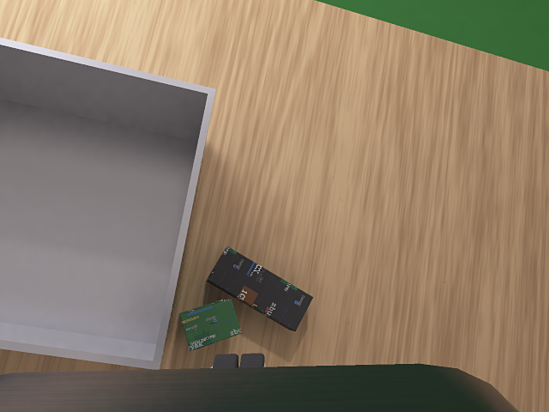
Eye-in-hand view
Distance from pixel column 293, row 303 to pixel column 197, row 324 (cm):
12.4
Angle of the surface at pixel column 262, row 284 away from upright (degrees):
90
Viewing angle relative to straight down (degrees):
16
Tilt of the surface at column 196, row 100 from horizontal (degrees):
90
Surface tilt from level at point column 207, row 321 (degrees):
0
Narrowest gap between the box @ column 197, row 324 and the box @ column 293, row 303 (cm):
0.8
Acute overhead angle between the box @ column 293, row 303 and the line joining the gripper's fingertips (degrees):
31
